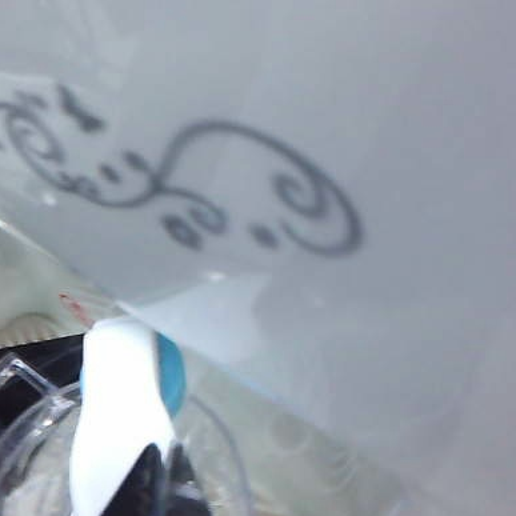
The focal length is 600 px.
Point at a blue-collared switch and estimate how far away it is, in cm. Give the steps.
Pixel: (124, 404)
Opposite edges: (79, 419), (173, 431)
Span in the image = √((173 − 79)² + (431 − 419)²) = 95 px
Actual span ≈ 1.8 cm
Distance = focal length × actual span / span in the image = 600 × 1.8 / 95 = 11.4 cm
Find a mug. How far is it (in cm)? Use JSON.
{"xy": [36, 467], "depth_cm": 20.0}
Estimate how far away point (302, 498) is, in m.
0.265
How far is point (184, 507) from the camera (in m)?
0.081
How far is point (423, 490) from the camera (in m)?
0.086
